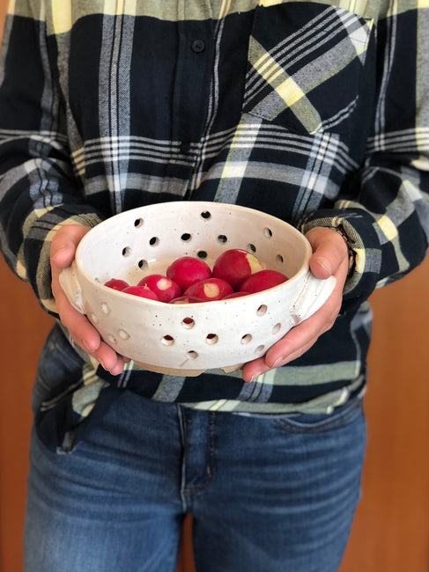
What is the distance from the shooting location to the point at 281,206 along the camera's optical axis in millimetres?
705

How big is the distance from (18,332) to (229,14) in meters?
0.79

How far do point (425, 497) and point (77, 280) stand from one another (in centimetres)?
93

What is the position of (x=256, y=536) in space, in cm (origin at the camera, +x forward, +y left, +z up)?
(74, -5, -30)

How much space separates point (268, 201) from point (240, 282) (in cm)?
16

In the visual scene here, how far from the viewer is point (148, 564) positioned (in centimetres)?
80

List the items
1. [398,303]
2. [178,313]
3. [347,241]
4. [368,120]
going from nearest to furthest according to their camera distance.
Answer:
[178,313], [347,241], [368,120], [398,303]

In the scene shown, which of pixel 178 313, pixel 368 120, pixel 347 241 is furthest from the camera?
pixel 368 120

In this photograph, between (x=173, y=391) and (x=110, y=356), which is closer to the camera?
(x=110, y=356)

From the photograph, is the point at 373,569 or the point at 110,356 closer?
the point at 110,356

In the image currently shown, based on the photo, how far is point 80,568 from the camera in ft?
2.45

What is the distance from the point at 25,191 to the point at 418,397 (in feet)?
2.59

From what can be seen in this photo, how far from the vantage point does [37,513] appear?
2.55ft

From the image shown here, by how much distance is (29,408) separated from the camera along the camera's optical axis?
4.24 ft

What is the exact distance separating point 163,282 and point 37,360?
756 mm

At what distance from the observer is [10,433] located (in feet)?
4.32

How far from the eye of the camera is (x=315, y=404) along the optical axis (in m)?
0.73

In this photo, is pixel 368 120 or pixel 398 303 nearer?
pixel 368 120

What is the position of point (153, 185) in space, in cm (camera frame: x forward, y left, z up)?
(73, 7, 12)

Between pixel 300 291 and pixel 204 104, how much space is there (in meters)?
0.31

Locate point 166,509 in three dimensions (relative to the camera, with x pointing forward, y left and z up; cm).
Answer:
(77, 6, -28)

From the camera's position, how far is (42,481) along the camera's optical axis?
2.55ft

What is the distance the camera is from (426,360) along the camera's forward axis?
1.11 meters
